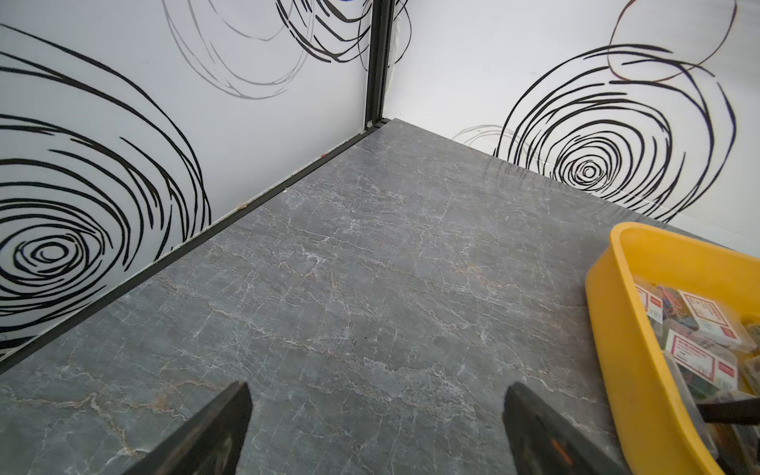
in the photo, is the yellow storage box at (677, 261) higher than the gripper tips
Yes
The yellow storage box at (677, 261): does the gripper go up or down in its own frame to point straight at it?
Down
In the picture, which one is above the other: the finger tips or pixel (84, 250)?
Pixel (84, 250)
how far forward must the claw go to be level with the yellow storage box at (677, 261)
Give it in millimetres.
181 millimetres
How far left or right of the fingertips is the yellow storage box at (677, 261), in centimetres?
Right: 32.1 centimetres
